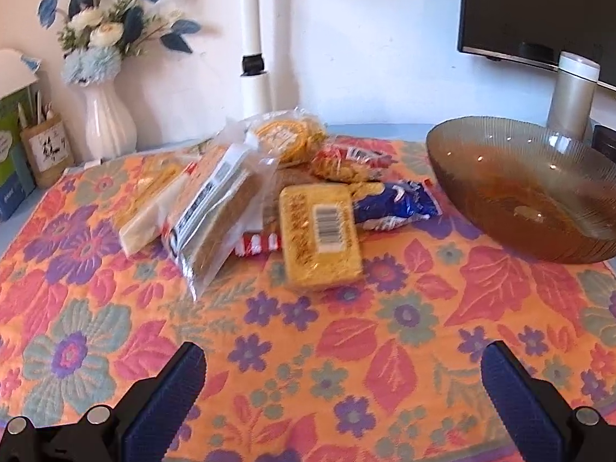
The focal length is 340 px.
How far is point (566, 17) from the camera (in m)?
0.354
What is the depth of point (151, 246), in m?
0.300
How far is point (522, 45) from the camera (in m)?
0.392
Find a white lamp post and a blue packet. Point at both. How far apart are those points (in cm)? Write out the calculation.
White lamp post: at (255, 77), depth ≈ 42.0 cm
Blue packet: at (383, 205), depth ≈ 30.1 cm
Offset in the image plane ≈ 25.8 cm
Depth offset = 42.0 - 30.1 = 11.9 cm
Distance = sqrt(offset in the image plane^2 + depth offset^2) = sqrt(25.8^2 + 11.9^2) = 28.4 cm
